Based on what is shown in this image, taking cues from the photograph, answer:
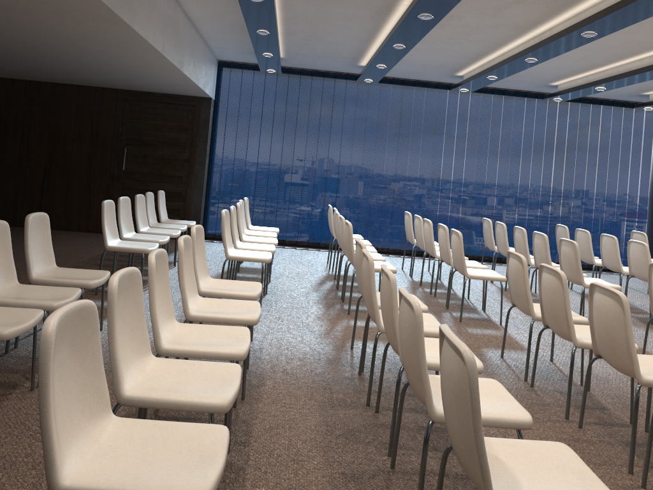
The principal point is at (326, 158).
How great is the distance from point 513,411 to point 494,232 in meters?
8.08

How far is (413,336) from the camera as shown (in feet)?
7.57

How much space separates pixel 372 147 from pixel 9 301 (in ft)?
23.9

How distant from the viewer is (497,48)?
718 centimetres

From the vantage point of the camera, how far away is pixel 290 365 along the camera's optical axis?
3.94 metres

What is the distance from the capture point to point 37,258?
408cm

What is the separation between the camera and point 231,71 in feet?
32.1

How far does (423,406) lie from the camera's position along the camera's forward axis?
11.3ft

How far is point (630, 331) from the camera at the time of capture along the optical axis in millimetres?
2900

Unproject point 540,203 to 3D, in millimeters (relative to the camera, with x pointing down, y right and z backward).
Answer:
(805, 3866, -10099)

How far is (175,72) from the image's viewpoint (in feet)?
23.2

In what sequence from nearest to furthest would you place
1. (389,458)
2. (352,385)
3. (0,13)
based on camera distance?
(389,458)
(352,385)
(0,13)

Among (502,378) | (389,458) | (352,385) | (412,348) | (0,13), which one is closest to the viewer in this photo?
(412,348)

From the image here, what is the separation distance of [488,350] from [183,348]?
2.96 m

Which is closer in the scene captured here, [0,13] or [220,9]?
[0,13]

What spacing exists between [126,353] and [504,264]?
8.76 meters

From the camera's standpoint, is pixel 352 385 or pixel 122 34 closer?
pixel 352 385

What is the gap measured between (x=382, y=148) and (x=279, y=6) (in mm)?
4356

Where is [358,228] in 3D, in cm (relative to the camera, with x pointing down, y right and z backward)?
(124, 57, -990)

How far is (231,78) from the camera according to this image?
9798 millimetres

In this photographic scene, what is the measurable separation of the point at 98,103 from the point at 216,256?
3503 millimetres

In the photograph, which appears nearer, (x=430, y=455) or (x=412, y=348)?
(x=412, y=348)

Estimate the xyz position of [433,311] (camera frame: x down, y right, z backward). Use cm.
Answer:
(163, 114, -597)
